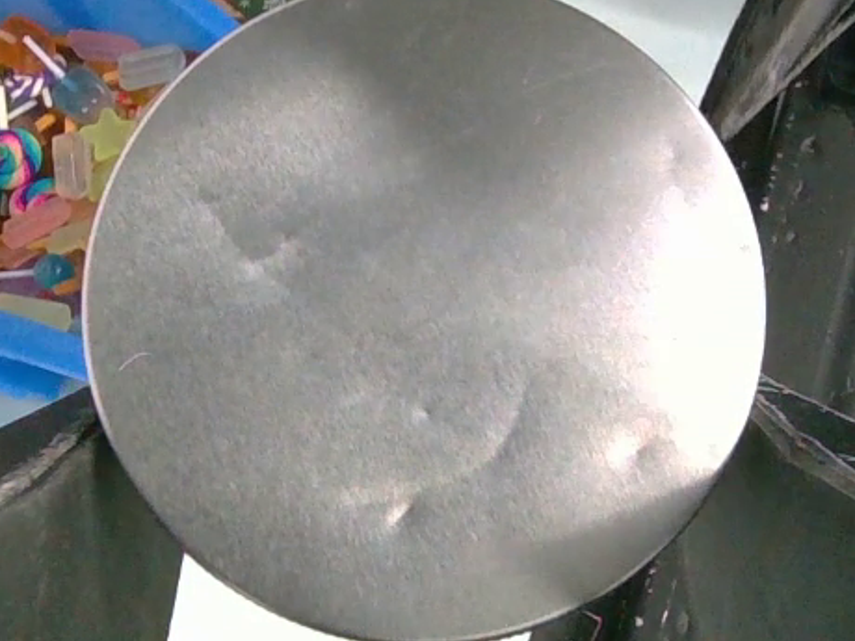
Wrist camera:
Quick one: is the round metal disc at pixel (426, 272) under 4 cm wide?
no
